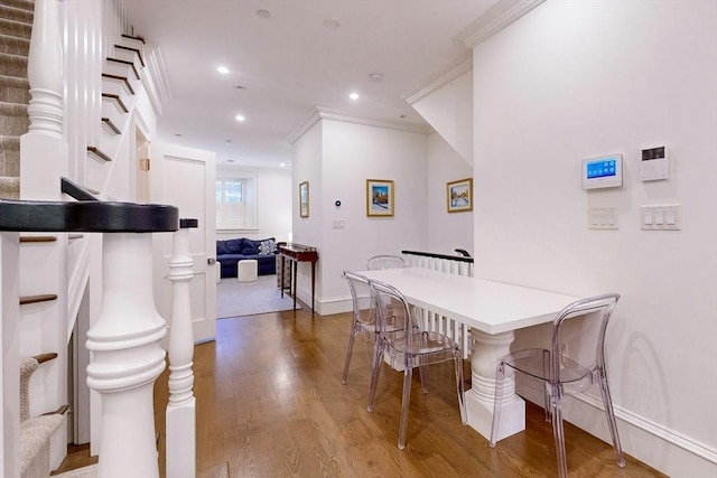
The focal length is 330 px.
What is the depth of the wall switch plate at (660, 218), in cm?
159.2
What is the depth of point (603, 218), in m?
1.822
